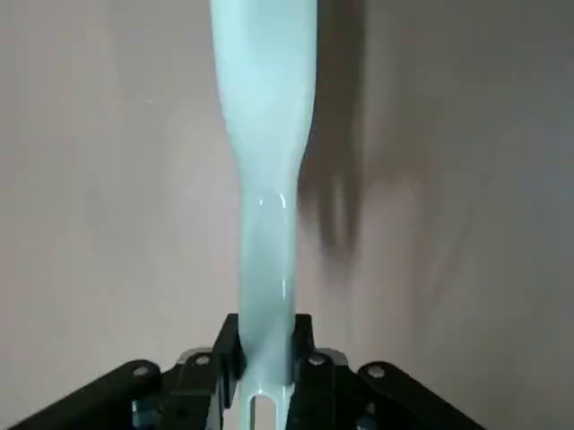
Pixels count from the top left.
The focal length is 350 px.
the spot at x=50, y=321 camera distance: 28.6cm
distance from camera to the spot at x=439, y=296: 22.7cm
the spot at x=57, y=285 z distance from camera: 27.1cm
